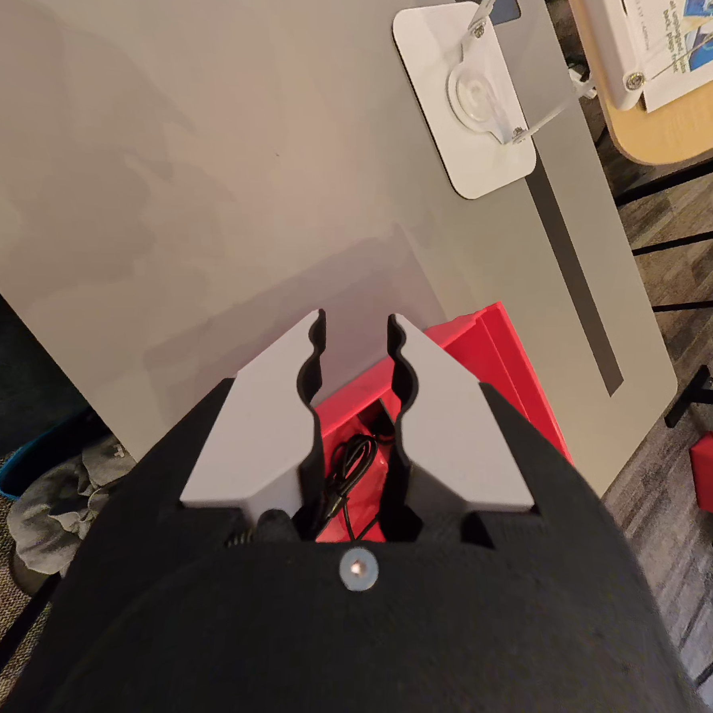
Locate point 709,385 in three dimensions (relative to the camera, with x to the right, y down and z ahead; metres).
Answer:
(2.273, 0.182, 2.078)

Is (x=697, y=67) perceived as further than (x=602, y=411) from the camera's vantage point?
No

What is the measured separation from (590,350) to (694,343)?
2.347 m

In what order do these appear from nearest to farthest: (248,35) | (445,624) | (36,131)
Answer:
(445,624), (36,131), (248,35)

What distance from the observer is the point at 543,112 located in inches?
18.37

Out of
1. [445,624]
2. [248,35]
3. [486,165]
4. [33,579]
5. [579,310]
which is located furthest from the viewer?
[33,579]

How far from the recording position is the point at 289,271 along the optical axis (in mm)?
319

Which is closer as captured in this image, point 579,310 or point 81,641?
point 81,641

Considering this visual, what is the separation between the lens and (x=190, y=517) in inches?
2.41

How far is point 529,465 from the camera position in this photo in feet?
0.232

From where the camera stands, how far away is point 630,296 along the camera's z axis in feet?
1.825

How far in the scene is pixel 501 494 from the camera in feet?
0.215

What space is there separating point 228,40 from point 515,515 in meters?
0.427

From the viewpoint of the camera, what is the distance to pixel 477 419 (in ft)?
0.268

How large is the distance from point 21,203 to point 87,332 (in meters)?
0.103

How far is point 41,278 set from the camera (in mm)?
243

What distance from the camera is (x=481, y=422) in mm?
81

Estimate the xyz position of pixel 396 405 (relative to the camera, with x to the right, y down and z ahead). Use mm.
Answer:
(46, 55, 367)

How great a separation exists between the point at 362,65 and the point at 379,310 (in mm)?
271

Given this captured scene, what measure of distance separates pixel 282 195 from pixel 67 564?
2.120 feet

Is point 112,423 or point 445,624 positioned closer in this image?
point 445,624

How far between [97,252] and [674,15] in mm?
488

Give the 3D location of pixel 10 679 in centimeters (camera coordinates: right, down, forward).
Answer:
(-81.5, 75.9, 78.4)
